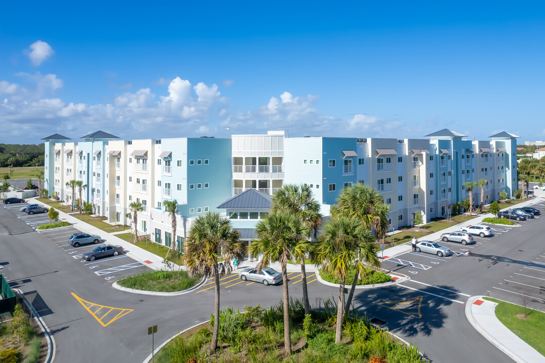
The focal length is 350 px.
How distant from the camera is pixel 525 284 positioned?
91.5 feet

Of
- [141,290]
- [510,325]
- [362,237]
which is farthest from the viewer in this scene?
[141,290]

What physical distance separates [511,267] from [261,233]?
27.5 m

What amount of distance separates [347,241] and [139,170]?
39.0 m

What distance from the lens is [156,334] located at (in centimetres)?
2047

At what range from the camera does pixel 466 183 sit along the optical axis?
190 ft

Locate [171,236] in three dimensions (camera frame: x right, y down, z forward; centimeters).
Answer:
(-1143, 620, 3936)

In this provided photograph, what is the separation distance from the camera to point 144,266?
3373 centimetres

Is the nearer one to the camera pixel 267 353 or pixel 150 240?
pixel 267 353

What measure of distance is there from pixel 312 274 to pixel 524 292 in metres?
16.4

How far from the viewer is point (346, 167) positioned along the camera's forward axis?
138 ft

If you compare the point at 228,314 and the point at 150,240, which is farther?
the point at 150,240

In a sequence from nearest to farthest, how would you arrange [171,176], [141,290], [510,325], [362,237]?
[362,237] → [510,325] → [141,290] → [171,176]

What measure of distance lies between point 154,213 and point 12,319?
67.6 ft

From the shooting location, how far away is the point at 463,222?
5165 cm

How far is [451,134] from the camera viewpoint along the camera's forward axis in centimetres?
5876

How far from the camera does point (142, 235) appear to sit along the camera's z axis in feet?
149

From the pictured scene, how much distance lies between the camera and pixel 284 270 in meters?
17.3

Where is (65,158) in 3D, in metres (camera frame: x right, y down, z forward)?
(-43.39, -4.73, 73.04)

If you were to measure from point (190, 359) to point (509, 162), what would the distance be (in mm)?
79722

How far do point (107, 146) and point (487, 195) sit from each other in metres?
70.0

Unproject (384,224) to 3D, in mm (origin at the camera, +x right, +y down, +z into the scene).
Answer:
(6786, 2636, 21012)

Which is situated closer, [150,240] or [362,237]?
[362,237]
